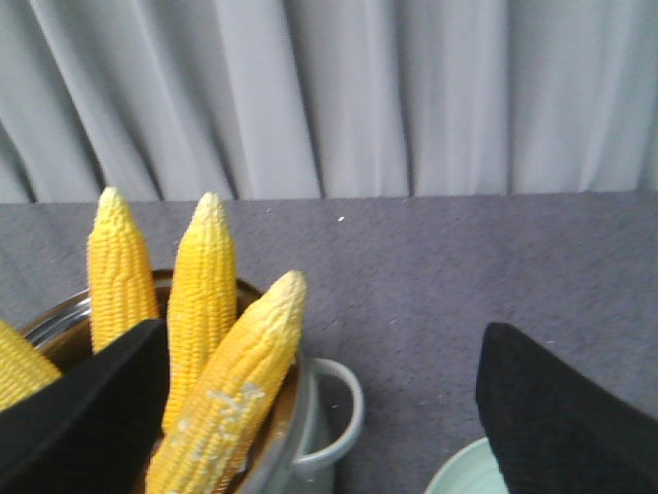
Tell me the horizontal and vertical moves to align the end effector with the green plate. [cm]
Shift it 10.4 cm right and 22.6 cm down.
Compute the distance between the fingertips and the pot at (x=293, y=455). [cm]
It measures 19.7 cm.
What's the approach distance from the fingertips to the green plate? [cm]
I'd say 18.3 cm.
